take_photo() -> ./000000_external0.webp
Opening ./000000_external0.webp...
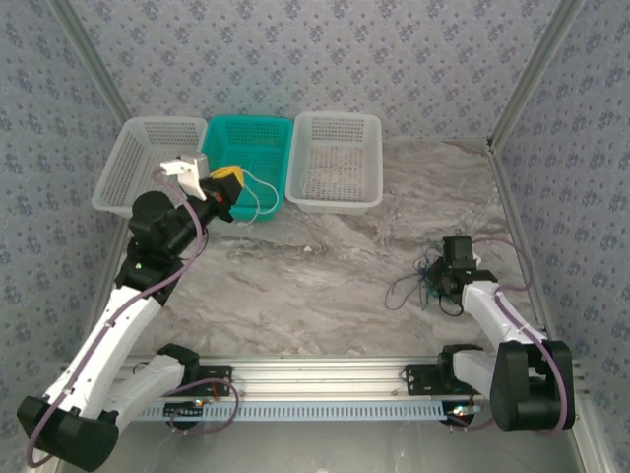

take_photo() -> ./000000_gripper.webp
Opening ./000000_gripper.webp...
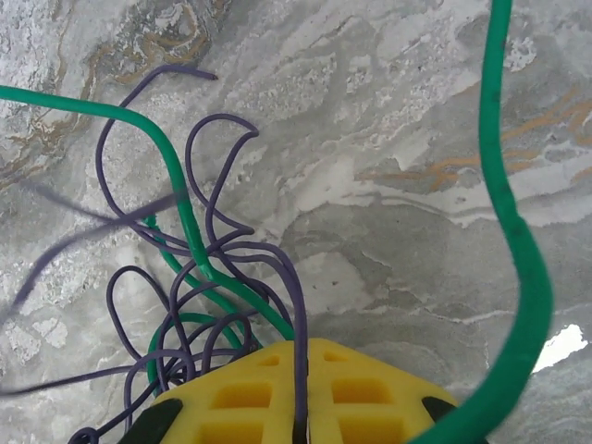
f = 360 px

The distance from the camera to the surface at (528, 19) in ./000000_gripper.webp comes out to 0.098 m.
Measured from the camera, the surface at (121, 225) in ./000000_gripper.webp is 0.133 m away.
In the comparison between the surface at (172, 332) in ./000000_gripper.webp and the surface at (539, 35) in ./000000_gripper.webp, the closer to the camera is the surface at (539, 35) in ./000000_gripper.webp.
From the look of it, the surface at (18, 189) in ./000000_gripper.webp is 0.145 m from the camera.
